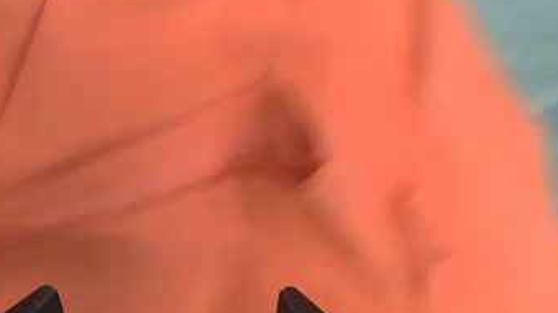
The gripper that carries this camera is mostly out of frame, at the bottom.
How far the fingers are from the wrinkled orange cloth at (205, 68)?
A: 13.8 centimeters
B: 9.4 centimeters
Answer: B: 9.4 centimeters
